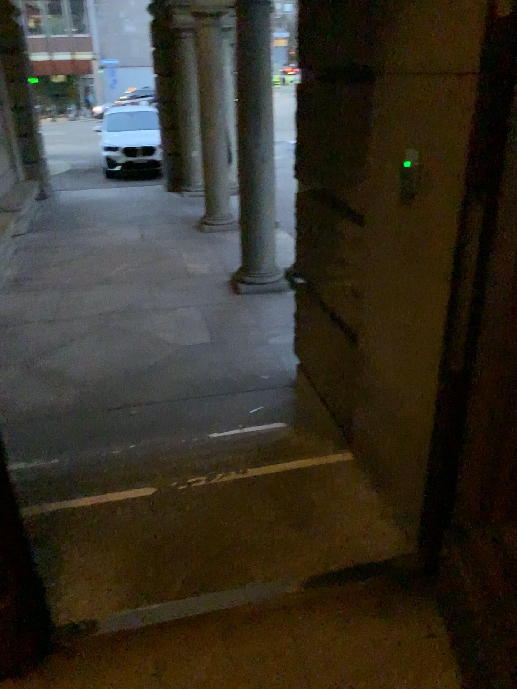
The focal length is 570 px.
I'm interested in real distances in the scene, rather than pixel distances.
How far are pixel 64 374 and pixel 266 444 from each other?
2.51 meters

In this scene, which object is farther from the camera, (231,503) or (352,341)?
(352,341)

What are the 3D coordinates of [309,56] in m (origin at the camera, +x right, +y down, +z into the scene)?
(0.23, -1.24, 2.51)

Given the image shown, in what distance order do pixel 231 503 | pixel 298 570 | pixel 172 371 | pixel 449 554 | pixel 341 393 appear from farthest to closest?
pixel 172 371
pixel 341 393
pixel 231 503
pixel 298 570
pixel 449 554

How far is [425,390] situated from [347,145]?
3.35 ft

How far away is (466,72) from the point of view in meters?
1.33

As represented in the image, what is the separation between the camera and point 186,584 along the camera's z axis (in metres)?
1.82

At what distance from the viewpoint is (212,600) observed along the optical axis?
1.75 metres

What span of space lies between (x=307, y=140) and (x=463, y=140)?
1.33 metres

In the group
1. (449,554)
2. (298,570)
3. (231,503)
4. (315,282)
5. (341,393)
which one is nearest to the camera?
(449,554)

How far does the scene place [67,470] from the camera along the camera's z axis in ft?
10.5

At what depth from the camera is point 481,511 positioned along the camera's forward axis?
139cm

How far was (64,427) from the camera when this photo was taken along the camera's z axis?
4039 mm

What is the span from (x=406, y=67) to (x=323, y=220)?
1.01 metres

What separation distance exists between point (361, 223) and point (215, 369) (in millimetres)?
3000

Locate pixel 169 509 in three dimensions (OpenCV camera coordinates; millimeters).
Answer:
(-331, 649, 2154)

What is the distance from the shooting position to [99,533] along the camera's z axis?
2.04 m

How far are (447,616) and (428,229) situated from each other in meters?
1.10

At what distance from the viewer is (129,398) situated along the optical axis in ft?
14.6

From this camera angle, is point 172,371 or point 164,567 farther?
point 172,371

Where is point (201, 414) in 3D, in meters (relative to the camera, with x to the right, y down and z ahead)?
(-0.41, 0.57, 4.18)

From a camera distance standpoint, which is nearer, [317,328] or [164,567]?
[164,567]

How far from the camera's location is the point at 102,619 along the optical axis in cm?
169
